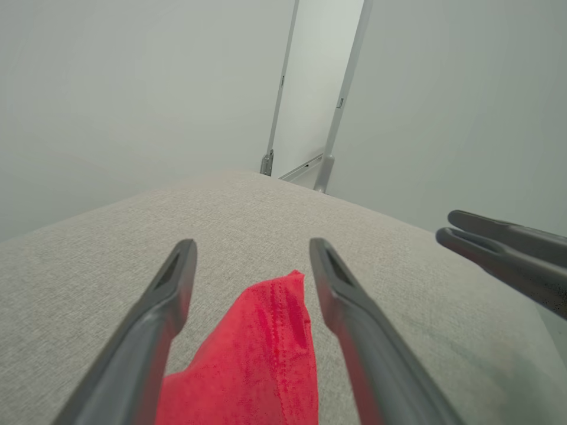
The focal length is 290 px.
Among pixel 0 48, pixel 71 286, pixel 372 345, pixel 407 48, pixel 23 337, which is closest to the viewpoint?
pixel 372 345

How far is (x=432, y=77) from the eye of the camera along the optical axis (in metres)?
0.79

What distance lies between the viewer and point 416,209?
3.014 ft

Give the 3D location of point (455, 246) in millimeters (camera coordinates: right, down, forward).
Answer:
(93, 19, 162)

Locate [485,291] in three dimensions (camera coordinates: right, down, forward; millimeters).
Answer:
(224, 88, 331)

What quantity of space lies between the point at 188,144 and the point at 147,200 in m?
0.45

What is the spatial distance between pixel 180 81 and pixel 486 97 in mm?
733

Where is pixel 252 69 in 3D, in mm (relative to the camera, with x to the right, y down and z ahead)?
(-91, -419, 856)

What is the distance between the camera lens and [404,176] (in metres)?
0.91

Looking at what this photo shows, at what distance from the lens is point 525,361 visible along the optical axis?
0.24 meters

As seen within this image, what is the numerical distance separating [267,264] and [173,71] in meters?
0.57

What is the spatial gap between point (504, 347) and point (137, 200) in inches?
16.07

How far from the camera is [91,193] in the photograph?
1.886 feet

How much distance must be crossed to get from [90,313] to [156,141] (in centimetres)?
57.1

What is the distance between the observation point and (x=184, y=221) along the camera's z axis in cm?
31.2

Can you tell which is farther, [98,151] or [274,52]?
[274,52]

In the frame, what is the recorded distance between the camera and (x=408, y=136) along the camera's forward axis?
2.831 ft

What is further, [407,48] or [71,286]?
[407,48]

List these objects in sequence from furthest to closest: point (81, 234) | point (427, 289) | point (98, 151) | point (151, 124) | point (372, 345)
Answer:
point (151, 124) > point (98, 151) > point (427, 289) > point (81, 234) > point (372, 345)

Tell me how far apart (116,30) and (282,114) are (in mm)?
672

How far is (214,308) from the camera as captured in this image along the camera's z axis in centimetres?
20.6

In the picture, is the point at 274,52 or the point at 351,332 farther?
the point at 274,52

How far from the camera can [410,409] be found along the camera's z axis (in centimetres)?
5.2
